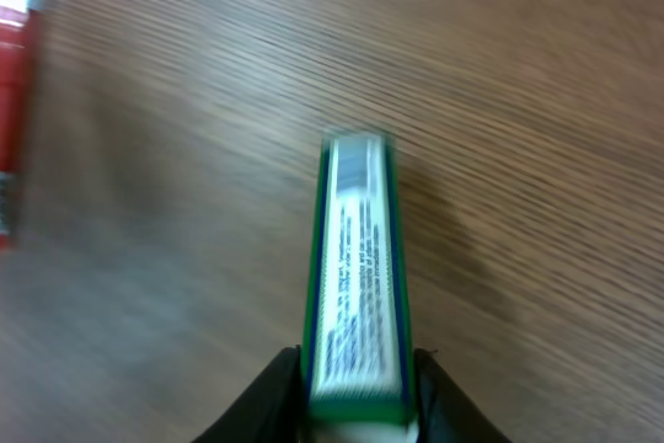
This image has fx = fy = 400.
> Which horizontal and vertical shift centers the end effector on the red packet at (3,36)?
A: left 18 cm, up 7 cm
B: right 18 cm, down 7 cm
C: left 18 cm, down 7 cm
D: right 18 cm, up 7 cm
A
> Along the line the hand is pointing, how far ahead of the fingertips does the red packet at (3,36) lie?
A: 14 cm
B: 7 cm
A
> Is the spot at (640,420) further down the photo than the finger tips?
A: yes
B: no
A
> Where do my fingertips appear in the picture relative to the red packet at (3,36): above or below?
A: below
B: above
A
